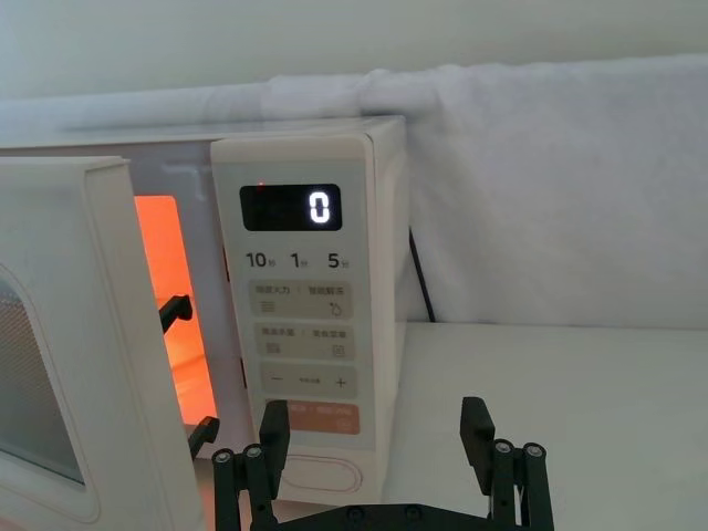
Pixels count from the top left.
Let me check the distance from the orange-red key @ (322, 418) to the display @ (290, 206). Report lengths in inches.
5.1 in
Let me check the distance from the surface at (700, 392) to the button @ (315, 475). Report lengths in inches.
14.6 in
Let me check the distance from the surface at (103, 423) to the surface at (251, 226). Report lengths in inches.
4.4 in
